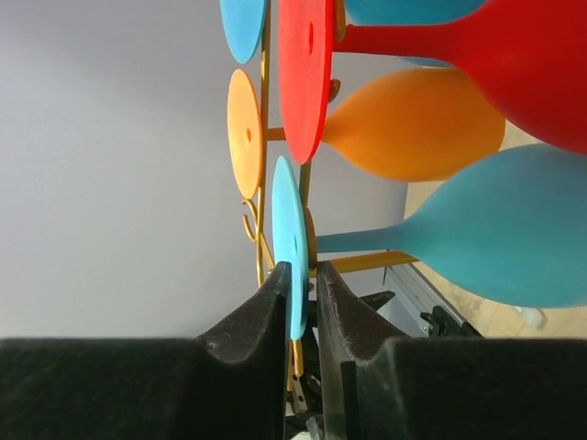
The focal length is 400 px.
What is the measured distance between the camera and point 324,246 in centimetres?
15.4

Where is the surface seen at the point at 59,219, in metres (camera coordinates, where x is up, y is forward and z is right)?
(0.000, 0.665, -0.385)

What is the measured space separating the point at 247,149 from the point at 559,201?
0.544 feet

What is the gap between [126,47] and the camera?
1.928 feet

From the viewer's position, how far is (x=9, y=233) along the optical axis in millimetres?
656

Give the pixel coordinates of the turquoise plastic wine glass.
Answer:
[554,229]

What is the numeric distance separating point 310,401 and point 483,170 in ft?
0.993

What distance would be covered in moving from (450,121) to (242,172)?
0.135 metres

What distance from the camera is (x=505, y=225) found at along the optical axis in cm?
15.1

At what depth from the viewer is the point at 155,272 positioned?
2.421 ft

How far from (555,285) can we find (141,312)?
0.741 meters

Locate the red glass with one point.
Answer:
(572, 73)

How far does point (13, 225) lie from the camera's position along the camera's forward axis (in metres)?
0.653

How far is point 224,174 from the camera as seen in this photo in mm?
692

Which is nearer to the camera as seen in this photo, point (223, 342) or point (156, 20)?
point (223, 342)

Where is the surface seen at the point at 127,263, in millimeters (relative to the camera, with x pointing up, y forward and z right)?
(-78, 719, -297)

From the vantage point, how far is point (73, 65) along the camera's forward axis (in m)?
0.584

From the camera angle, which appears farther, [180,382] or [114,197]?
[114,197]

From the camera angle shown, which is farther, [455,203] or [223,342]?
[455,203]

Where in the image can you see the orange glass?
[412,124]
